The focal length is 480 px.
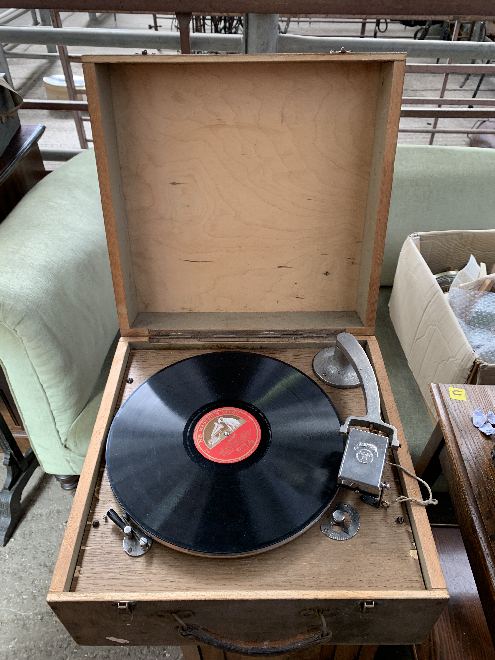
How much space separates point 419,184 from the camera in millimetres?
1807

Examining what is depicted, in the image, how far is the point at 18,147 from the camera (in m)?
1.67

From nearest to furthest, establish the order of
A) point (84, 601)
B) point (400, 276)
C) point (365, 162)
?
point (84, 601) → point (365, 162) → point (400, 276)

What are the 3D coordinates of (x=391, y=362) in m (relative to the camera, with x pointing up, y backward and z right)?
(-0.12, -1.71, 0.52)

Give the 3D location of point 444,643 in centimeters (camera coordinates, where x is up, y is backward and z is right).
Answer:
(-68, -103, 43)

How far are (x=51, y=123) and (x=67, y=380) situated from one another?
4649mm

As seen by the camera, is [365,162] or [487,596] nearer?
[487,596]

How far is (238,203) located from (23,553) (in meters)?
1.33

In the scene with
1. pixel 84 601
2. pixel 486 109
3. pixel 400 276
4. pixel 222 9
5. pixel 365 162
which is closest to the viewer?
pixel 84 601

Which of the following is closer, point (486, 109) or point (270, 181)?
point (270, 181)

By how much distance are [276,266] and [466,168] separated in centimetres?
113

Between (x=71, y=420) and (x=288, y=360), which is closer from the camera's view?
(x=288, y=360)

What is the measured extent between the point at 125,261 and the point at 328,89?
0.55 m

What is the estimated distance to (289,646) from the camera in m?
0.72

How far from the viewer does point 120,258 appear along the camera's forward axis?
102 centimetres

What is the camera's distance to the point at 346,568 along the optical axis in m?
0.72

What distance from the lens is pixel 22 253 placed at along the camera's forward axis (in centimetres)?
134

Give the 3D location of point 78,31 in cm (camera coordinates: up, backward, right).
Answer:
(109, -173, -62)

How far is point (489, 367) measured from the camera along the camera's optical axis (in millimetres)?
1137

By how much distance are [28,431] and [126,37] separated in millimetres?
1430

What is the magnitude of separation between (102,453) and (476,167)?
171 cm

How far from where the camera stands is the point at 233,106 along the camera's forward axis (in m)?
0.97

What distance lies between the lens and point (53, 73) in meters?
6.25
